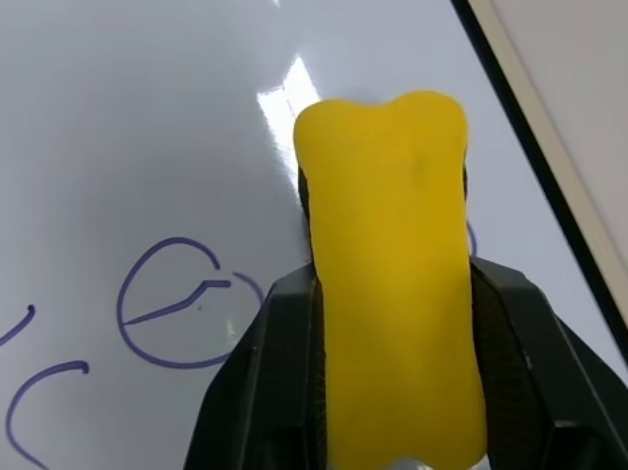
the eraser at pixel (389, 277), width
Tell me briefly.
About 2.5 cm across.
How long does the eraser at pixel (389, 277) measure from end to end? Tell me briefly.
Around 6.2 cm long.
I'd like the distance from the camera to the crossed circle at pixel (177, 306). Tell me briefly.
Maybe 12.5 cm.
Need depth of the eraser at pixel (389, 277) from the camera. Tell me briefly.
Estimated at 8.9 cm.
